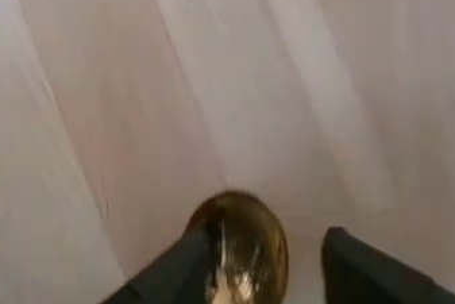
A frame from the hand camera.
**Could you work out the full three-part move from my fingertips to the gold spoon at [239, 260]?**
Left 0.005 m, down 0.014 m, forward 0.021 m.

